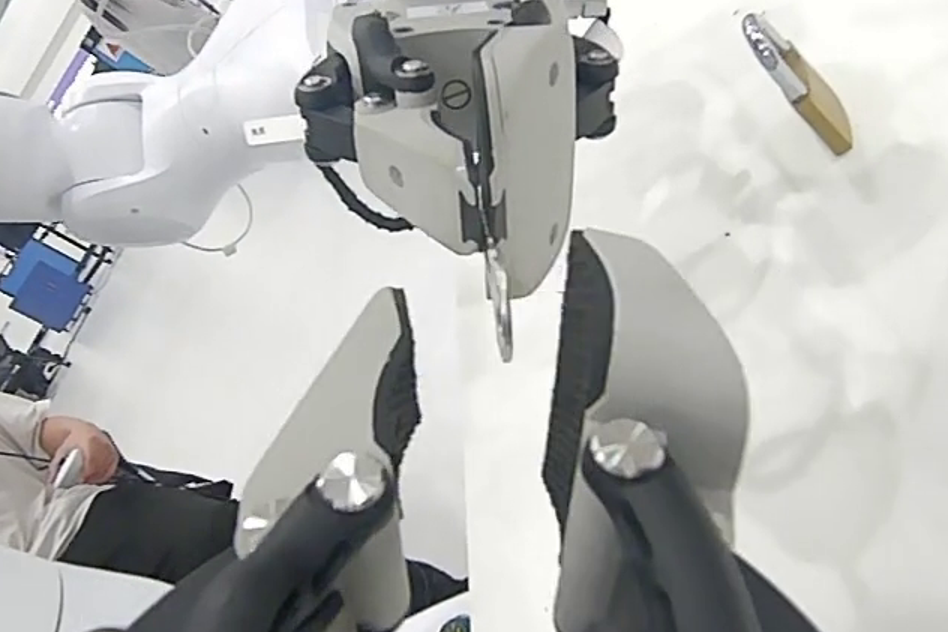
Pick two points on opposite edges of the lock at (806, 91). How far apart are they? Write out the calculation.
True size ≈ 6.9 cm
Edge pixels: (748, 14), (850, 149)
Size in the image = sqrt((850 - 748)^2 + (149 - 14)^2) = 169 px
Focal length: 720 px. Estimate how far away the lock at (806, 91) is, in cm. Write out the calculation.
Depth = focal length * true size / size in the image = 720 * 6.9 / 169 = 29.4 cm
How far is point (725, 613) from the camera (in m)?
0.068
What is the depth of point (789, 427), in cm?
25.2
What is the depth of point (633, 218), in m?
0.386
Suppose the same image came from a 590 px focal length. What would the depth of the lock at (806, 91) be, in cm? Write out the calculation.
Depth = focal length * true size / size in the image = 590 * 6.9 / 169 = 24.1 cm
